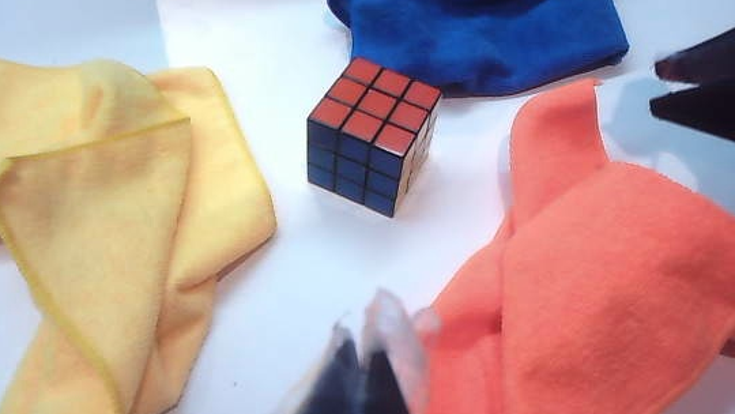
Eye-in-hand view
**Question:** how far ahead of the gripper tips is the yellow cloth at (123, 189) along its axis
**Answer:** Around 195 mm to go.

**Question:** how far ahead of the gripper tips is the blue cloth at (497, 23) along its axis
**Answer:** Around 380 mm to go.

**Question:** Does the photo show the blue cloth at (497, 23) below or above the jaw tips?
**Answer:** In the photo, the blue cloth at (497, 23) is above the jaw tips.

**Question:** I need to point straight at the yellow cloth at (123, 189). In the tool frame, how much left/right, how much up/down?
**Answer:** It's 145 mm left and 106 mm down in the gripper's frame.

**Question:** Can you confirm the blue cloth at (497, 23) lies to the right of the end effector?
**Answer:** yes

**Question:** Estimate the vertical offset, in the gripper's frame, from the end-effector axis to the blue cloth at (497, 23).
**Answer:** The up/down offset of the blue cloth at (497, 23) from the tool axis, in the gripper's own frame, is 83 mm down.

